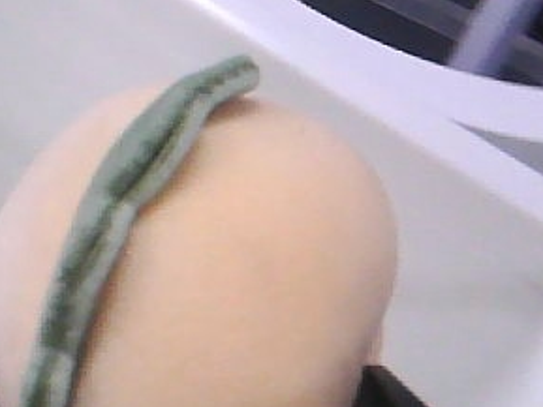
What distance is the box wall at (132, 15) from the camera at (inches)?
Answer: 9.8
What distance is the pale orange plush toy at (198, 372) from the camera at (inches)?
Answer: 3.5
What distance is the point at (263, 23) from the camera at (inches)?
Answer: 9.6
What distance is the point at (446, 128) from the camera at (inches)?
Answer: 9.5
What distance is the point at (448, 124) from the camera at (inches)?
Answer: 9.6
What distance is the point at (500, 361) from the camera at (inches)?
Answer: 9.3
